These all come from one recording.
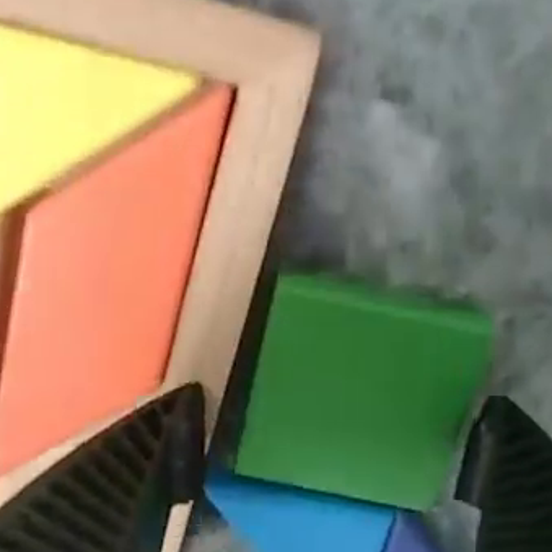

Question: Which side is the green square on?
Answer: Right

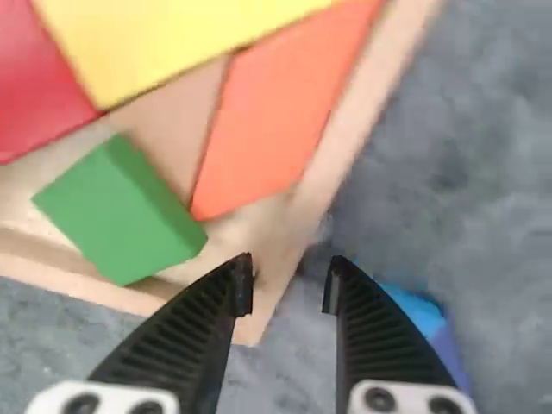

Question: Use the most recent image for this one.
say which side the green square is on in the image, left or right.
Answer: Left

